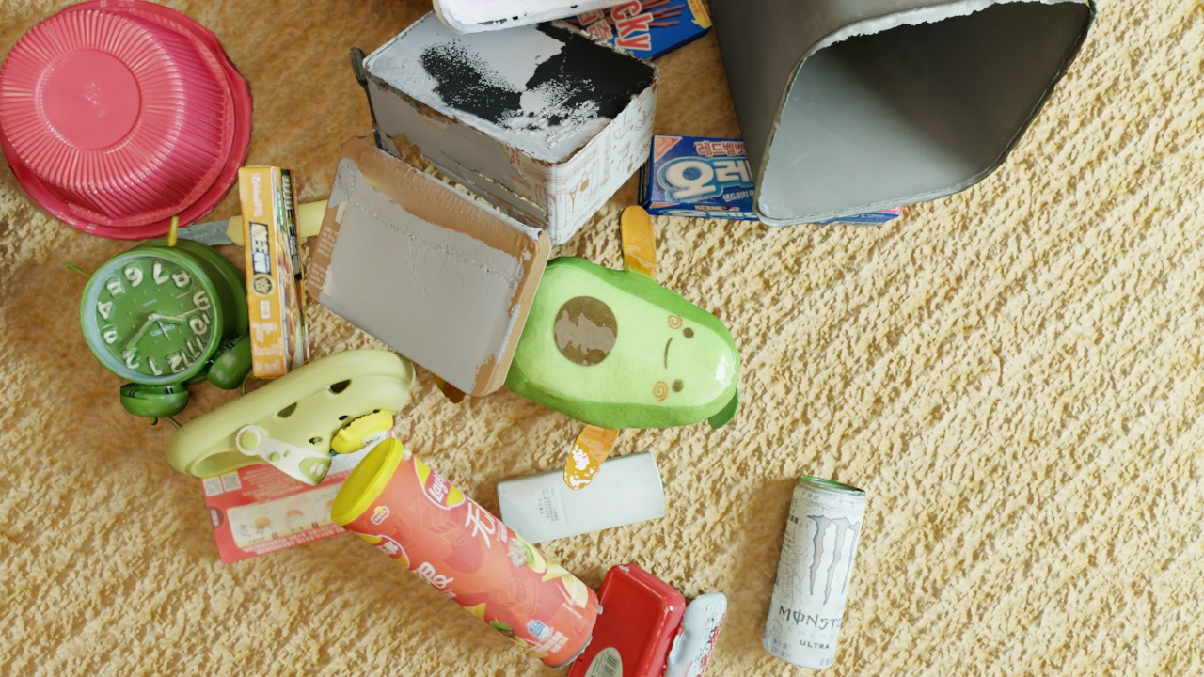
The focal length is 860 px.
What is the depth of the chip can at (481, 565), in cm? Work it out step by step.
Edges: (352, 472), (593, 632)
Actual size parallel to the image plane ≈ 21.9 cm
Size in pixels = √((593 − 352)² + (632 − 472)²) = 289 px
Distance = focal length × actual size ÷ size in pixels = 860 × 21.9 ÷ 289 = 65.2 cm
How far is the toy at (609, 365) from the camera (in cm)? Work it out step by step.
Edges: (620, 220), (735, 412)
Actual size parallel to the image plane ≈ 17.5 cm
Size in pixels = √((735 − 620)² + (412 − 220)²) = 224 px
Distance = focal length × actual size ÷ size in pixels = 860 × 17.5 ÷ 224 = 67.2 cm
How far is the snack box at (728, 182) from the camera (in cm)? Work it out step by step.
Edges: (638, 193), (901, 208)
Actual size parallel to the image plane ≈ 21.4 cm
Size in pixels = √((901 − 638)² + (208 − 193)²) = 263 px
Distance = focal length × actual size ÷ size in pixels = 860 × 21.4 ÷ 263 = 70.0 cm
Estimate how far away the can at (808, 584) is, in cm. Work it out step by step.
Edges: (832, 480), (793, 664)
Actual size parallel to the image plane ≈ 15.4 cm
Size in pixels = √((832 − 793)² + (664 − 480)²) = 188 px
Distance = focal length × actual size ÷ size in pixels = 860 × 15.4 ÷ 188 = 70.4 cm
